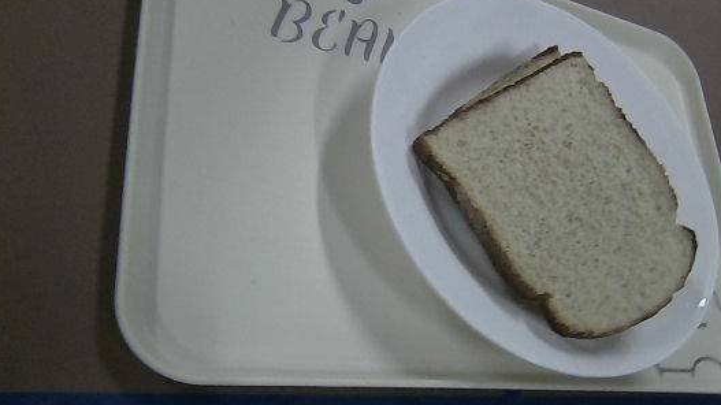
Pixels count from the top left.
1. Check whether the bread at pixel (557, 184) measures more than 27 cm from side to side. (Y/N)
N
